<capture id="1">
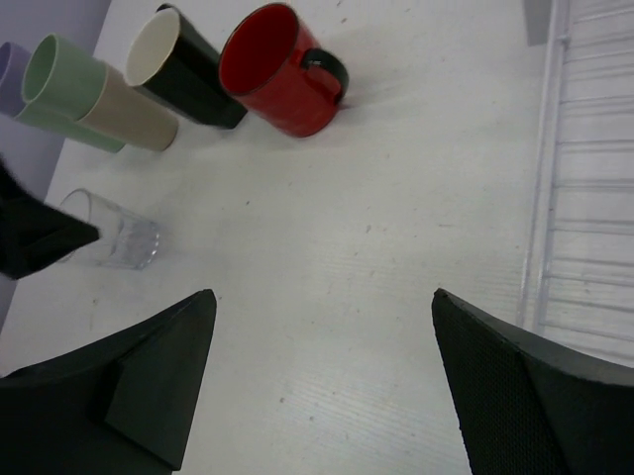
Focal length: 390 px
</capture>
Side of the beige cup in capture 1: left.
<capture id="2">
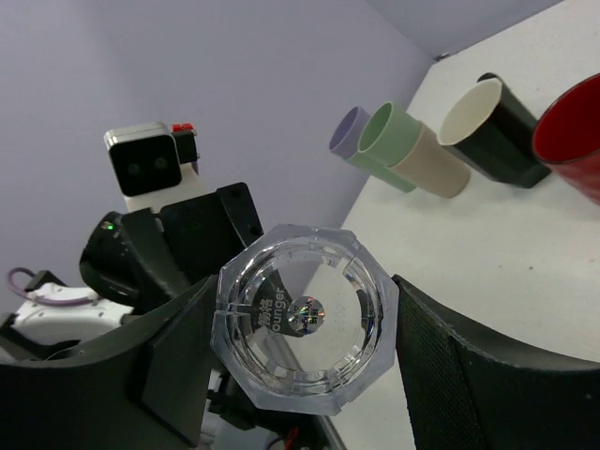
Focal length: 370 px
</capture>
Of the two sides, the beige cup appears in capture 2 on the right.
